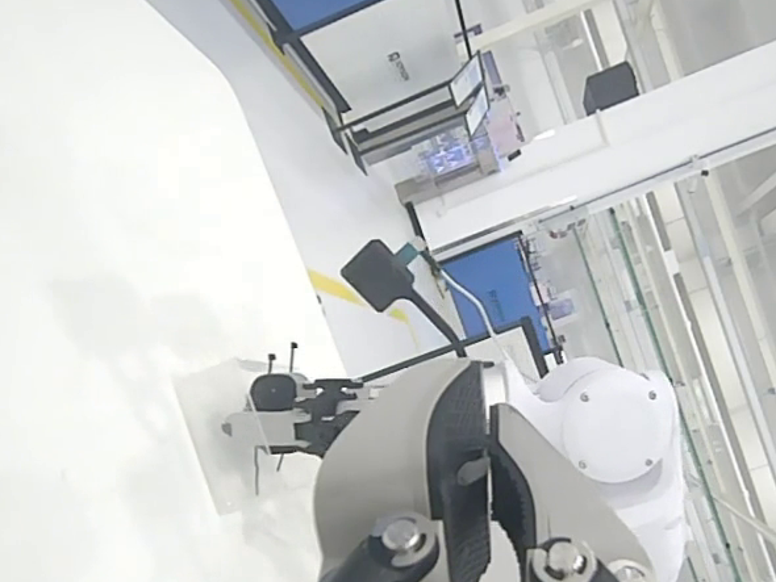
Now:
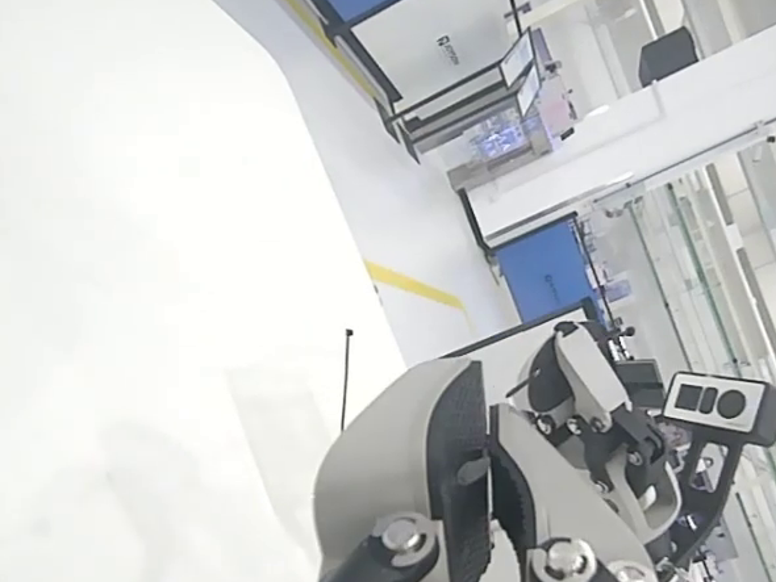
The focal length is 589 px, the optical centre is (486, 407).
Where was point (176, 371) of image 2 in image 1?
[120, 378]
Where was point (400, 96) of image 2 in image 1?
[348, 107]
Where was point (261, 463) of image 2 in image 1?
[200, 468]
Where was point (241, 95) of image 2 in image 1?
[190, 111]
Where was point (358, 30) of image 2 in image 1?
[307, 40]
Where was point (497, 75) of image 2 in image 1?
[447, 94]
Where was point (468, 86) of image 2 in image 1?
[418, 102]
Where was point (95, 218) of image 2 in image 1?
[44, 230]
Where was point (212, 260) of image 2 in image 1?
[157, 272]
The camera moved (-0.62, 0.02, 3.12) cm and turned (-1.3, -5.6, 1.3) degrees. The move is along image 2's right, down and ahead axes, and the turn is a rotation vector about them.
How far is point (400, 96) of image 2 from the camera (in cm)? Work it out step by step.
In image 1: (348, 107)
Lens distortion: small
Corrected for the turn = (348, 107) rotated by (1.3, 5.6, -1.3) degrees = (399, 98)
Disparity in y = 98 − 96 = 2 px, too small to triangulate
Estimated depth ≈ 360.0 cm
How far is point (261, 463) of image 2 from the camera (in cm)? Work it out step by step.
In image 1: (200, 468)
Lens distortion: small
Corrected for the turn = (200, 468) rotated by (1.3, 5.6, -1.3) degrees = (270, 458)
Disparity in x = 270 − 261 = 9 px, too small to triangulate
Estimated depth ≈ 35.1 cm
